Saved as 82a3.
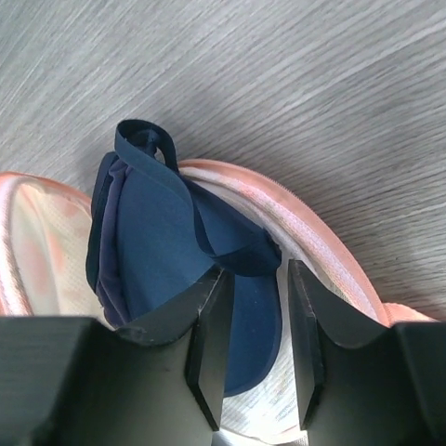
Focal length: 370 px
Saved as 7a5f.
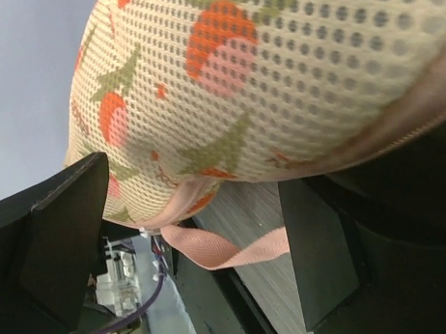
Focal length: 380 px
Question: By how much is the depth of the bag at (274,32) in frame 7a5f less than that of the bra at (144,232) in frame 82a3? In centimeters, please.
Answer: 10.3

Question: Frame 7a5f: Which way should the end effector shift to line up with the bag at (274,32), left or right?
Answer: right

